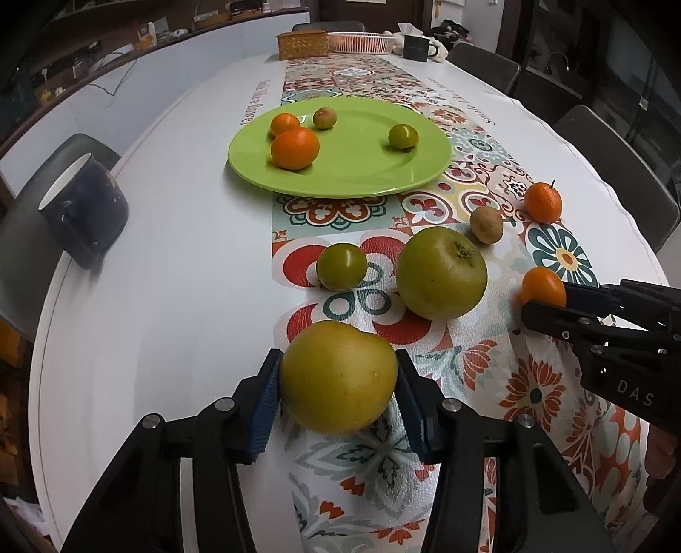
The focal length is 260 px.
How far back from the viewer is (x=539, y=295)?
0.126 m

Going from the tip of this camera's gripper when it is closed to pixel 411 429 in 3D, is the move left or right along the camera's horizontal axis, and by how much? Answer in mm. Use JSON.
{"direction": "right", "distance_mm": 25}

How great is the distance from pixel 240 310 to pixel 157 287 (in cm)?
7.6

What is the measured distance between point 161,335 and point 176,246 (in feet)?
0.249

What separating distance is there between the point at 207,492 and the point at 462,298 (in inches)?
4.83

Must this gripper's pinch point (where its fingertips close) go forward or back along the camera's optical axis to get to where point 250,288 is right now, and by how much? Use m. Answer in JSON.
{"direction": "forward", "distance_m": 0.028}

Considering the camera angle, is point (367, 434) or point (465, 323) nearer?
point (367, 434)

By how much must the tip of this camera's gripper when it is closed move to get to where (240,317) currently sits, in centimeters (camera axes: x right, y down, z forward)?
(-5.8, -1.8, 1.8)

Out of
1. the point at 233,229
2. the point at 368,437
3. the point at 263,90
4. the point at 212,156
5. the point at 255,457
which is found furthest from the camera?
the point at 263,90

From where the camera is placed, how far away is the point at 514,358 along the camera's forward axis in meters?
0.130

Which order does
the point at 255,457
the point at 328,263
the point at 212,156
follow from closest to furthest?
the point at 255,457
the point at 328,263
the point at 212,156

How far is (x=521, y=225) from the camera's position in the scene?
0.612 ft

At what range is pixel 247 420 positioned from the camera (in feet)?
0.228

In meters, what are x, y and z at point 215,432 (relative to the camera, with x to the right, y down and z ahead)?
(-0.035, 0.041, 0.061)

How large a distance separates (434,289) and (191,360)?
0.139 m

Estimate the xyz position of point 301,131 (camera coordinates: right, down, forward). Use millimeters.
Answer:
(-30, -131, 188)

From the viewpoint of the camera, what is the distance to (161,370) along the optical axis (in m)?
0.130

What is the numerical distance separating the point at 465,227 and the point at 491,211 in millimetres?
28

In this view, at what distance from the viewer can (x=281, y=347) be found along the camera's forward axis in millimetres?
139

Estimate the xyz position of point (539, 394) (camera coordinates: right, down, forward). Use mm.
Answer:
(125, 66, 117)

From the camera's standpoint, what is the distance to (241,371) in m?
0.132

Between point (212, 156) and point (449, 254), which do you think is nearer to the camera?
point (449, 254)

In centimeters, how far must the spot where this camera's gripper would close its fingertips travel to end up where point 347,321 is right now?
2.3

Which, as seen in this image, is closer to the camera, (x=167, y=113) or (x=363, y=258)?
(x=363, y=258)

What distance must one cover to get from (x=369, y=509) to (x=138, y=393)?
0.151 meters

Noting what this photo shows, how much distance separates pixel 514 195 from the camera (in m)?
0.208

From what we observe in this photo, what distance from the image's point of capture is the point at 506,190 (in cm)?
21.1
